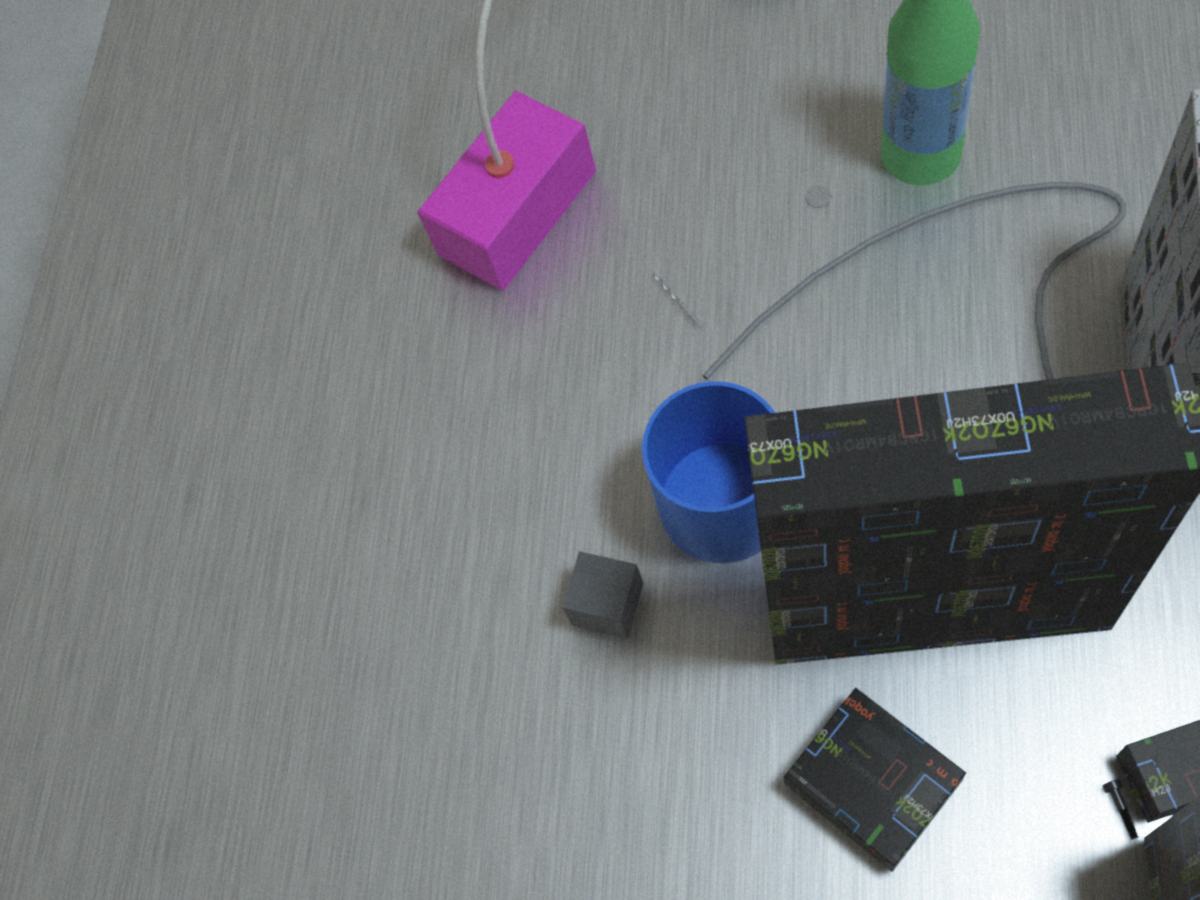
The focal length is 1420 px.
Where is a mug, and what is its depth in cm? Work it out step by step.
Location: (705, 470)
Opposite edges: (695, 557), (713, 381)
Size in the image = √((713 - 695)² + (557 - 381)²) = 177 px
True size ≈ 12.2 cm
Distance = focal length · true size / size in the image = 1420 · 12.2 / 177 = 97.9 cm
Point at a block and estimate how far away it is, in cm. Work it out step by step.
Location: (603, 594)
Opposite edges: (594, 629), (611, 559)
Size in the image = √((611 - 594)² + (629 - 559)²) = 72 px
True size ≈ 4.8 cm
Distance = focal length · true size / size in the image = 1420 · 4.8 / 72 = 94.7 cm
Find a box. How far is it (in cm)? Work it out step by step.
Location: (874, 778)
Opposite edges: (817, 735), (930, 822)
Size in the image = √((930 - 817)² + (822 - 735)²) = 143 px
True size ≈ 8.4 cm
Distance = focal length · true size / size in the image = 1420 · 8.4 / 143 = 83.4 cm
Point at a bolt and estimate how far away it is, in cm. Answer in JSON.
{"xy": [1121, 806], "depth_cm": 85.8}
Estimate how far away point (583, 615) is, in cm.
93.1
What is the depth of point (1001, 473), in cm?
67.5
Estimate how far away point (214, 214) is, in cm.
114.6
